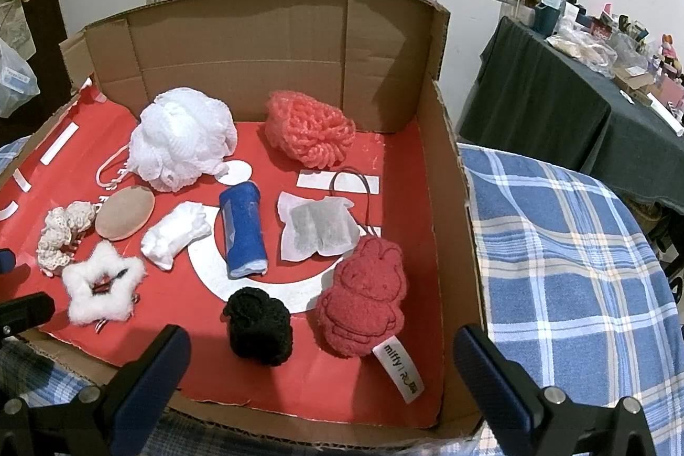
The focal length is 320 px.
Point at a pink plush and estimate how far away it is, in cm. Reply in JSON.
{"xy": [306, 128], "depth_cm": 23.4}
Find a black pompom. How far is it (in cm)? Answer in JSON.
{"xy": [260, 329], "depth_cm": 14.8}
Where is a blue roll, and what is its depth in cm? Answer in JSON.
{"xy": [239, 201], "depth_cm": 21.5}
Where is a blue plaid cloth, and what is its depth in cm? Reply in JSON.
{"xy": [577, 296], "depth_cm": 18.0}
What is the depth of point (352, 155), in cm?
27.3
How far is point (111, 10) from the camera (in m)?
0.878
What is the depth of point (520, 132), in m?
0.761
